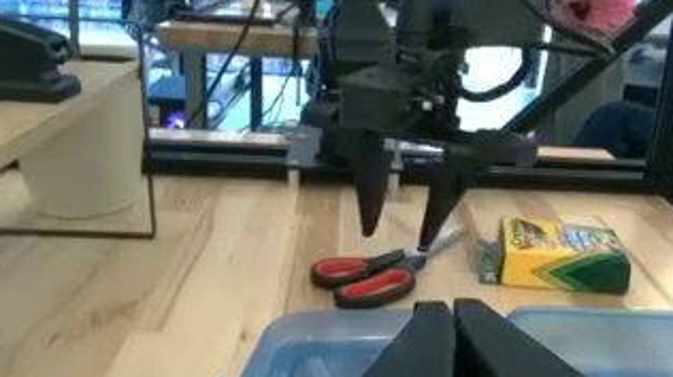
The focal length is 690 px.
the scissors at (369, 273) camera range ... 21.0 inches
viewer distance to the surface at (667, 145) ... 28.7 inches
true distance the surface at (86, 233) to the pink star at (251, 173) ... not in frame
